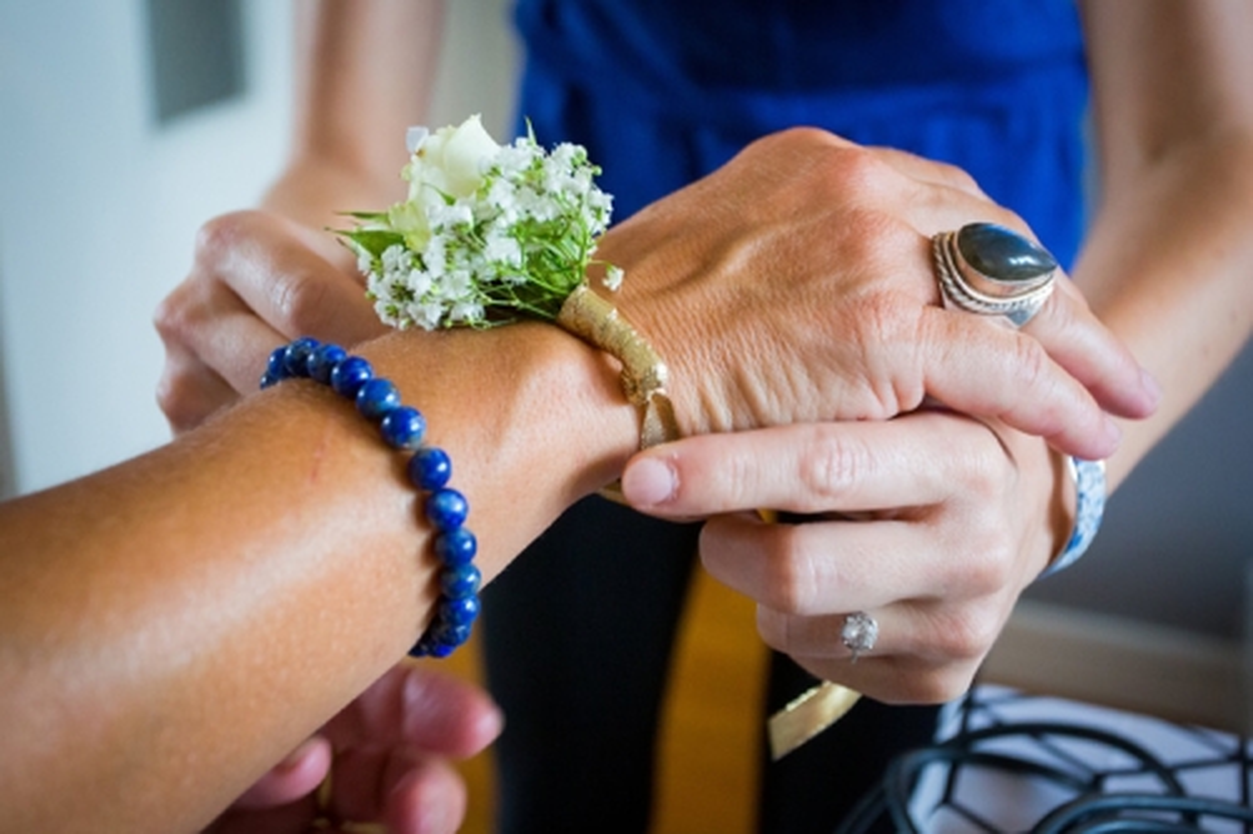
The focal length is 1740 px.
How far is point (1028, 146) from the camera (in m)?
0.43
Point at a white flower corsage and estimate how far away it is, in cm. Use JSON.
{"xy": [482, 231], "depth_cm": 29.9}
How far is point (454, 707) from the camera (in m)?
0.32
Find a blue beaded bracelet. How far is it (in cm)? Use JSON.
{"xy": [419, 474], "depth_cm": 28.1}
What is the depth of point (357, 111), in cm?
44.7
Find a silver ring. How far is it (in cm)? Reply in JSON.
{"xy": [993, 271], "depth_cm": 31.8}
